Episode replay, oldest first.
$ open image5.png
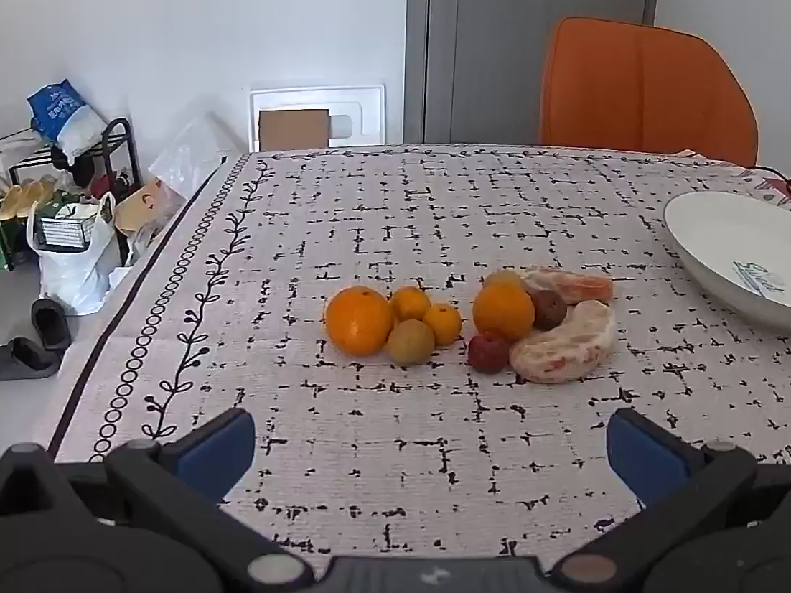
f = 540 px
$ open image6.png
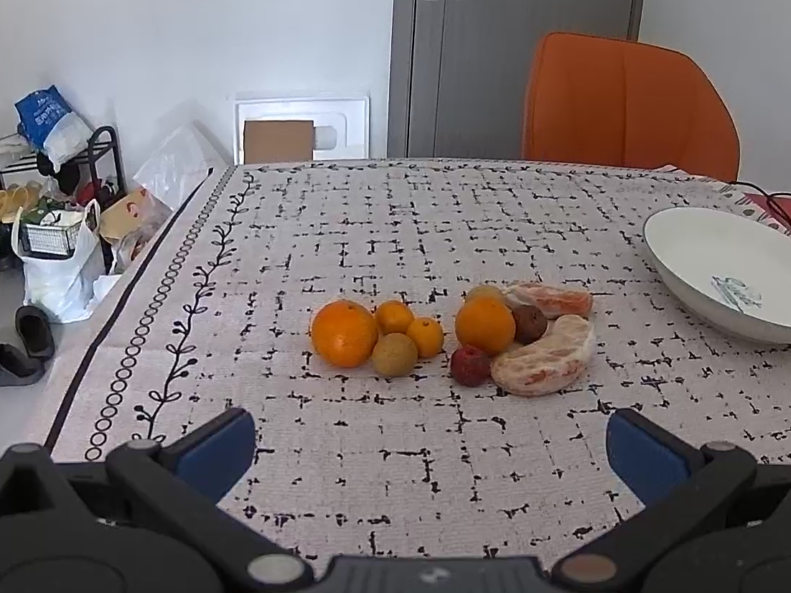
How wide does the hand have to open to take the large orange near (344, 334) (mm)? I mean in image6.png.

40

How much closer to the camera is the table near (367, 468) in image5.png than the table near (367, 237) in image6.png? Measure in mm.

209

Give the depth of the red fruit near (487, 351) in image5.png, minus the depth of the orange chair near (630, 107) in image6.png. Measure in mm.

-623

